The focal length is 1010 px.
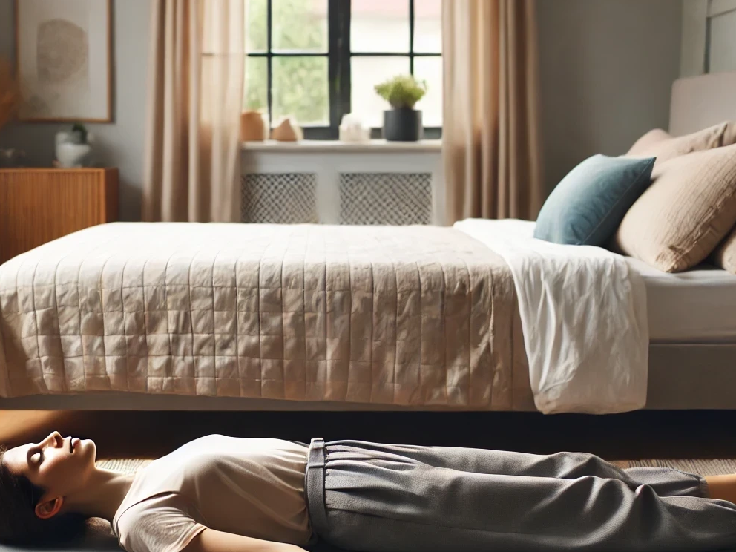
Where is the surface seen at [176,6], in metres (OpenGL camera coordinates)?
(-0.92, 1.30, -4.88)

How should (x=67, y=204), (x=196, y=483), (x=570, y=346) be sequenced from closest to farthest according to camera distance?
(x=196, y=483)
(x=570, y=346)
(x=67, y=204)

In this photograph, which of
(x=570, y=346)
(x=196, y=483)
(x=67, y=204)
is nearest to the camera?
(x=196, y=483)

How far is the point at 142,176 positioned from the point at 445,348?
2871 mm

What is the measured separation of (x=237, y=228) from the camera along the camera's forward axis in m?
3.59

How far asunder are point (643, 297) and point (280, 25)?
118 inches

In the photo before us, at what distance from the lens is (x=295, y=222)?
5.11 meters

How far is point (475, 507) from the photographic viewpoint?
6.21ft

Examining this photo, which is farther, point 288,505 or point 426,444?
point 426,444

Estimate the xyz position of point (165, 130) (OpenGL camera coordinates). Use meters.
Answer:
(-0.99, 0.71, -4.91)

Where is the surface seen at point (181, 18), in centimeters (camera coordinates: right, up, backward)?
(-90, 124, -486)

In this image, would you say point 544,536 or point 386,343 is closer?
point 544,536

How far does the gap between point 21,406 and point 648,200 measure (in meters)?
1.95

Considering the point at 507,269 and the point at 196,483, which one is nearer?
the point at 196,483

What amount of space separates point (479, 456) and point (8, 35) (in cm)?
391

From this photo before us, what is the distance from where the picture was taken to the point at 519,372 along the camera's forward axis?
8.78ft

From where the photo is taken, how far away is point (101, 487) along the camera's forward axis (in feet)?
6.50

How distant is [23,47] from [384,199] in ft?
6.38

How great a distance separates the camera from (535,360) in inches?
105

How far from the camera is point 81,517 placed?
202cm

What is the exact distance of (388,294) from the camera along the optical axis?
8.76 ft

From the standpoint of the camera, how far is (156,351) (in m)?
2.66

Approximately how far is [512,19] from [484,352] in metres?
2.67
